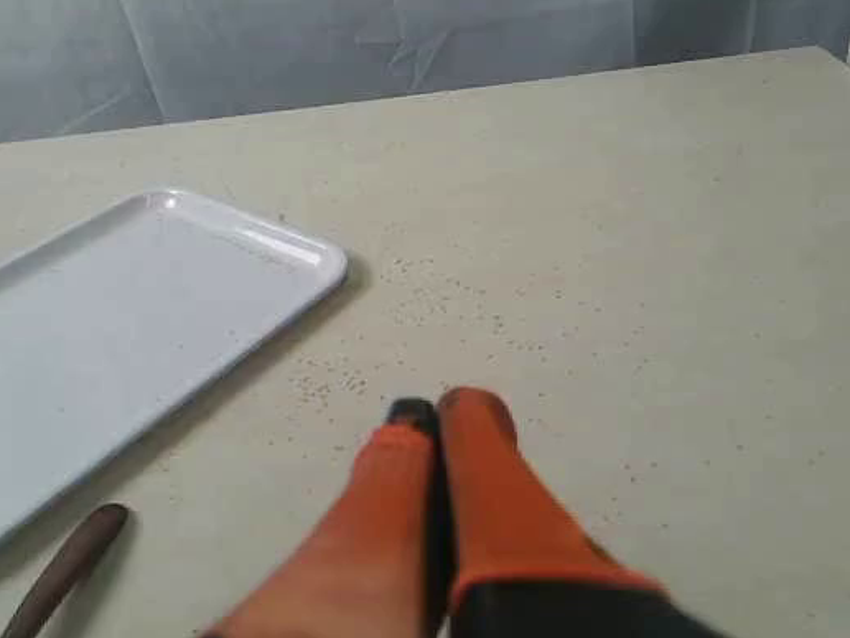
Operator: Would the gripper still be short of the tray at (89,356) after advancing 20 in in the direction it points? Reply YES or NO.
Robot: NO
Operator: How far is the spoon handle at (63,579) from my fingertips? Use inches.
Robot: 9.9 in
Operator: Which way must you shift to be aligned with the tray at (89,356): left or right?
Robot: left
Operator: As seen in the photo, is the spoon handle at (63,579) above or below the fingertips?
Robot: below
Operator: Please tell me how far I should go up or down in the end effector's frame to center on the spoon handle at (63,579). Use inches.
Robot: down 6.0 in
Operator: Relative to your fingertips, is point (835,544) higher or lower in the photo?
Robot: lower
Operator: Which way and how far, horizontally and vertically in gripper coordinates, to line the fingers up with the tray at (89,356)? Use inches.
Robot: left 7.0 in; down 5.2 in
